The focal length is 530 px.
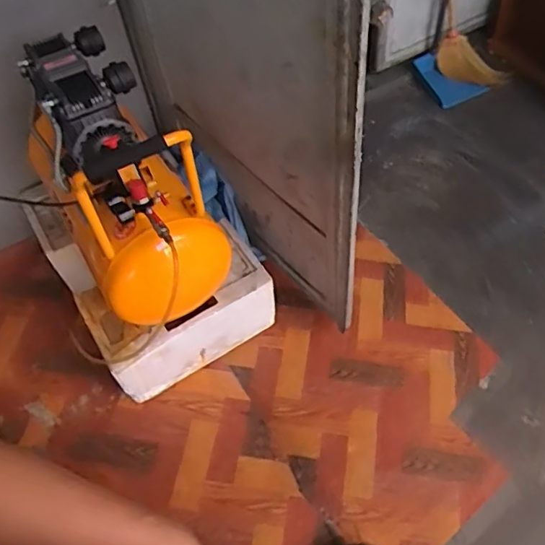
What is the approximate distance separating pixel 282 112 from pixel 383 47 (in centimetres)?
138.2

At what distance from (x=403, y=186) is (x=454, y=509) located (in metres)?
1.164

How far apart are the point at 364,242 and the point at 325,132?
2.693ft

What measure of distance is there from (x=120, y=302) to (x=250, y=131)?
0.519m

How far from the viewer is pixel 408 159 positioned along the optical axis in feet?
6.899

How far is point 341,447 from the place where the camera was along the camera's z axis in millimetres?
1444

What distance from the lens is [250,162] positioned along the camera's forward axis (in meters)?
1.421

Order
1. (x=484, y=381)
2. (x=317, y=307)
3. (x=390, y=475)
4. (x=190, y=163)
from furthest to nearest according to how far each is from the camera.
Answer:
1. (x=317, y=307)
2. (x=484, y=381)
3. (x=390, y=475)
4. (x=190, y=163)

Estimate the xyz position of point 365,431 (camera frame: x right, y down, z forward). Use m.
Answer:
(0.257, 0.429, 1.460)

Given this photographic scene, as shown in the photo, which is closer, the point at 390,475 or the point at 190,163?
the point at 190,163

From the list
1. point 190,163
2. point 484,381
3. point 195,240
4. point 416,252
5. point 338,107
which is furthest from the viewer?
point 416,252

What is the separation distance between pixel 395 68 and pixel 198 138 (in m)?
1.379

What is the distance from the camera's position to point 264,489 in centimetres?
138.7

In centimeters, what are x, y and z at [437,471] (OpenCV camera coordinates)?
(43.3, 51.9, 139.2)

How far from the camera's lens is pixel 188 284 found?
135.1 cm

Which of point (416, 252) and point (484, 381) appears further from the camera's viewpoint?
point (416, 252)

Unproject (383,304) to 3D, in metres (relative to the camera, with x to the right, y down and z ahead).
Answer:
(0.358, 0.101, 1.679)

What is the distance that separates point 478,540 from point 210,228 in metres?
0.998

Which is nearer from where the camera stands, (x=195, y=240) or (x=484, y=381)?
(x=195, y=240)

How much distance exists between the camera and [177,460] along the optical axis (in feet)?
4.851

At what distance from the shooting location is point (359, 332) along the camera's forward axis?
162.6 centimetres

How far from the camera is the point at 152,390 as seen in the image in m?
1.547

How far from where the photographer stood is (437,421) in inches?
57.32
